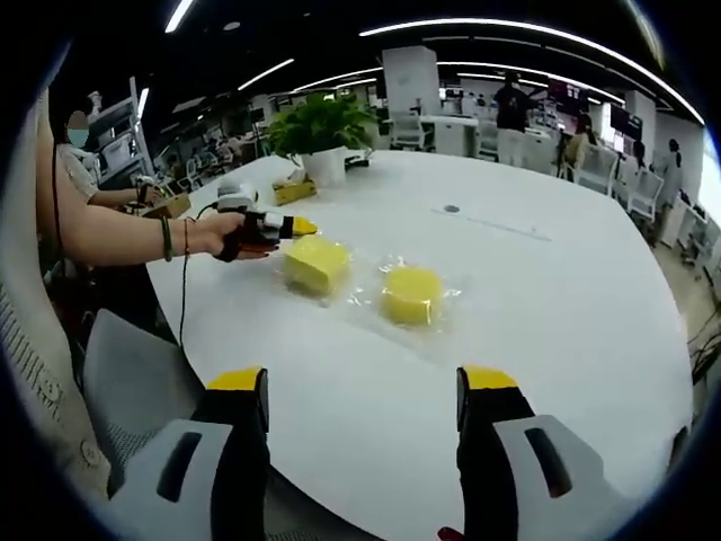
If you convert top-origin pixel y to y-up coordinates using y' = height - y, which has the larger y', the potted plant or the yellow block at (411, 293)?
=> The potted plant.
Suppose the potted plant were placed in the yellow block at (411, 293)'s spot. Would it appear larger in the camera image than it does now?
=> Yes.
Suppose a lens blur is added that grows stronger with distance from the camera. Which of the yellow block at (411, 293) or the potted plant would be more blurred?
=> The potted plant.
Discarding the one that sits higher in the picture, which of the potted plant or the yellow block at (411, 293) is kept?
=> The yellow block.
